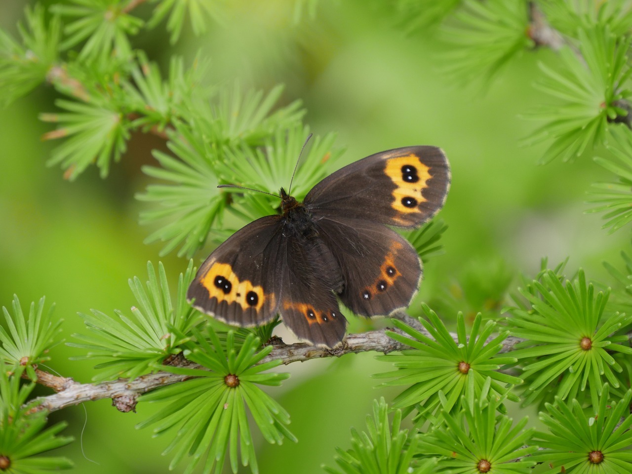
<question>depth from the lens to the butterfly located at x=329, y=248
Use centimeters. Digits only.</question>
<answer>12.0</answer>
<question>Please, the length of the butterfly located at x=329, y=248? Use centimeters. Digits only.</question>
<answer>4.2</answer>
